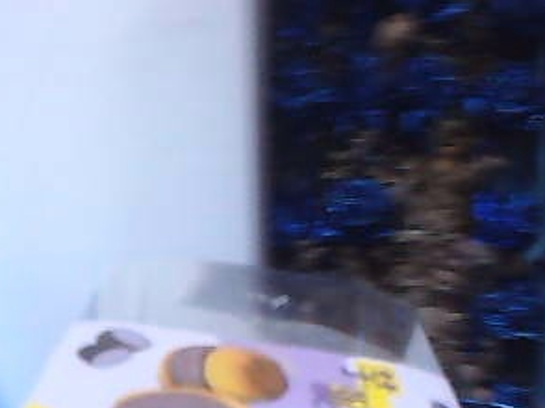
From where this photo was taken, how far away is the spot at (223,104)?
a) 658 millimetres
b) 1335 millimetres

a

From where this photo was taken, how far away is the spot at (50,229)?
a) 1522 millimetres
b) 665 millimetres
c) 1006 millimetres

b

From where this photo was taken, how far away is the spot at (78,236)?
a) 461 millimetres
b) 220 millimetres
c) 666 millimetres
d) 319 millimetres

c

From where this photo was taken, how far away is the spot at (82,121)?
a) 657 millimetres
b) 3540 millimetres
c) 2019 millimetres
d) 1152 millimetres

a

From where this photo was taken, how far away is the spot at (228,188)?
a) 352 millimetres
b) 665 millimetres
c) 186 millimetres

b

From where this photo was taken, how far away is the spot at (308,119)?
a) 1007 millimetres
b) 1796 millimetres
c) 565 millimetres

c

